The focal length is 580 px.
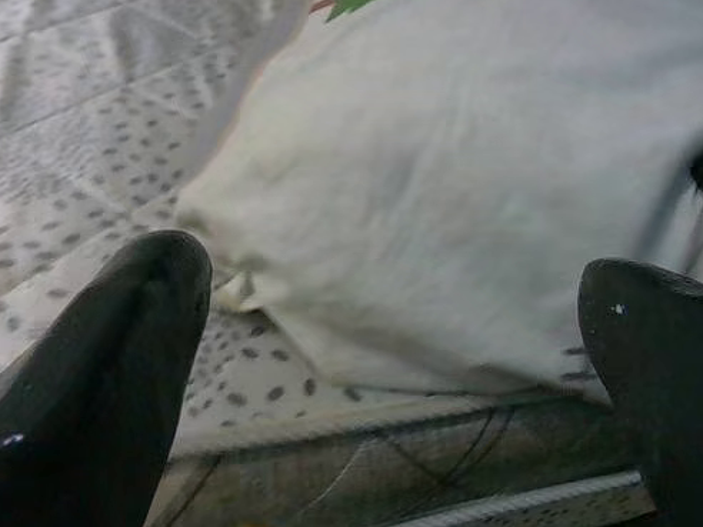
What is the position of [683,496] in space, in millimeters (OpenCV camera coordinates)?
(42, 29, 74)

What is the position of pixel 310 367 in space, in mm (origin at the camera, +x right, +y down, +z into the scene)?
(-18, 47, 269)

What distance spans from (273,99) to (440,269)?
109mm

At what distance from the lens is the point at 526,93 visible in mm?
236

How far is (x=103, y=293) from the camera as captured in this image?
0.07 m

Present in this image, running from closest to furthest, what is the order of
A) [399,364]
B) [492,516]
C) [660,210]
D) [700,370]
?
1. [700,370]
2. [660,210]
3. [399,364]
4. [492,516]

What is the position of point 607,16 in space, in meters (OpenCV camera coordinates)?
(0.115, -0.110, 0.253)

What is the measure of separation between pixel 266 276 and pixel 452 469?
0.408 feet

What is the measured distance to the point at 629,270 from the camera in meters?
0.09

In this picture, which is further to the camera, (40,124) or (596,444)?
(40,124)

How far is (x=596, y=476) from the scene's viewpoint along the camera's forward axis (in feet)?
1.05

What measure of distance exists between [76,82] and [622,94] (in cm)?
33.6

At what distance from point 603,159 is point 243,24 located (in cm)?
36.9

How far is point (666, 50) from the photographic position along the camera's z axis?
243mm

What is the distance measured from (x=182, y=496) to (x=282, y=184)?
0.431ft

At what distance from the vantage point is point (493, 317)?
24.1 centimetres

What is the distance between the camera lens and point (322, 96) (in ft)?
0.83

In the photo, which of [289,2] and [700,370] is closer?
[700,370]

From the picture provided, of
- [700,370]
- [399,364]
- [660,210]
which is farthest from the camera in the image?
[399,364]

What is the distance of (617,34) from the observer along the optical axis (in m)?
0.25

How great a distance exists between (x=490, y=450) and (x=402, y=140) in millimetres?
151

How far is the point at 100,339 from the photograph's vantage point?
2.65 inches

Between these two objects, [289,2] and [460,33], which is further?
[289,2]
